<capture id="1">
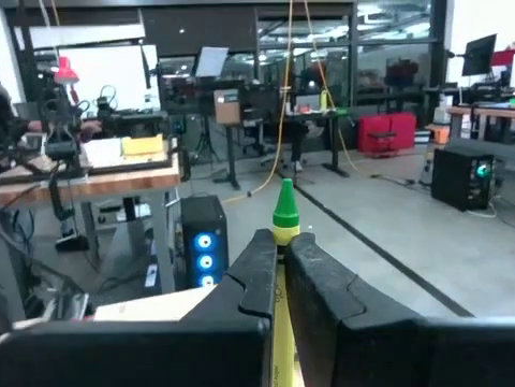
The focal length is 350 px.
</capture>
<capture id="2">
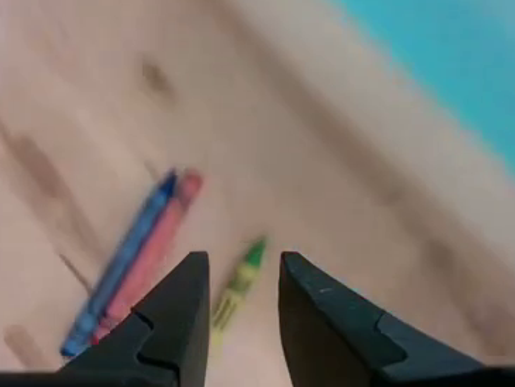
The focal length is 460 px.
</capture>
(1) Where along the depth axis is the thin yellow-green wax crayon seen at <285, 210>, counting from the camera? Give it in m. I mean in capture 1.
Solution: 0.1
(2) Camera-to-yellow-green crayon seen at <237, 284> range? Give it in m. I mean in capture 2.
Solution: 0.2
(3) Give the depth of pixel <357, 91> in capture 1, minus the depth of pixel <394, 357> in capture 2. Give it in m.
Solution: 4.9
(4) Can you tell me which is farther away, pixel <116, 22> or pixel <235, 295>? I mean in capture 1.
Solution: pixel <116, 22>
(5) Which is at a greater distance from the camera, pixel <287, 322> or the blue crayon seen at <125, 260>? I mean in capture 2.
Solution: blue crayon seen at <125, 260>
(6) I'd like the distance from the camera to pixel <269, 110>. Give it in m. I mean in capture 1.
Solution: 3.9
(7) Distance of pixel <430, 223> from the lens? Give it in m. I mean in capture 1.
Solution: 2.7
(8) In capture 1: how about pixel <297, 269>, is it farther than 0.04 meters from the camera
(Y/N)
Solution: Y
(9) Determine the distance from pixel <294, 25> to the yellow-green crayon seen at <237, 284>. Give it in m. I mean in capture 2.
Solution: 0.1
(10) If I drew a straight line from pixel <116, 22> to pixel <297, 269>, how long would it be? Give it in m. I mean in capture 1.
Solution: 4.6
